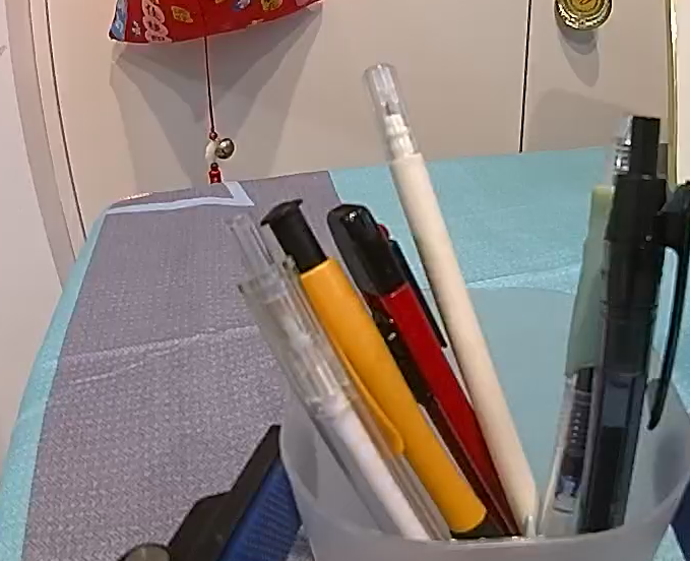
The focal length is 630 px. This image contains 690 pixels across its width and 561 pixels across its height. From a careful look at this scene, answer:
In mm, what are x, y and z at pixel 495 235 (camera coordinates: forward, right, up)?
(360, 88, 27)

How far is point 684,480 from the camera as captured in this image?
0.289 feet

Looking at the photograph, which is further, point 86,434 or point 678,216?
point 86,434

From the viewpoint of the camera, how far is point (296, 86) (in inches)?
24.88

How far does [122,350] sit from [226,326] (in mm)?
52

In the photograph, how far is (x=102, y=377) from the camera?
0.265 m

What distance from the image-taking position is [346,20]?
1.980 ft

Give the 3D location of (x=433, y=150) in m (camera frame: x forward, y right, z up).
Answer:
(0.687, 0.097, 0.146)

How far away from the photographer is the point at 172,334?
0.292 meters

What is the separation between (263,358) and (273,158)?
1.416 feet

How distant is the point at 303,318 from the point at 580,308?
49 millimetres

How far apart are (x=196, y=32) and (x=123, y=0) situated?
0.083m

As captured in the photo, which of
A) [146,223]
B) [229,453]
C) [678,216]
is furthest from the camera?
[146,223]

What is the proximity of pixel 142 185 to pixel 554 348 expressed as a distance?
60.2 centimetres

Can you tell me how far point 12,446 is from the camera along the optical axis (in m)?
0.228

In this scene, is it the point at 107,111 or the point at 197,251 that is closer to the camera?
the point at 197,251

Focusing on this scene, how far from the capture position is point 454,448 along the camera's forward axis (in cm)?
13.0

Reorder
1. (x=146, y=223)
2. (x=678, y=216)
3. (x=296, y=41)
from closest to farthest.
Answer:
(x=678, y=216)
(x=146, y=223)
(x=296, y=41)

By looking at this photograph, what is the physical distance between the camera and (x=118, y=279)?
0.343m

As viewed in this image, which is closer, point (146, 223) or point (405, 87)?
point (146, 223)

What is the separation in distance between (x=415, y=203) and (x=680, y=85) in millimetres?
331

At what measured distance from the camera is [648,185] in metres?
0.091

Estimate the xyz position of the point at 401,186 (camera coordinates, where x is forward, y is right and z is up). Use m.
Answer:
(0.126, 0.011, 0.019)
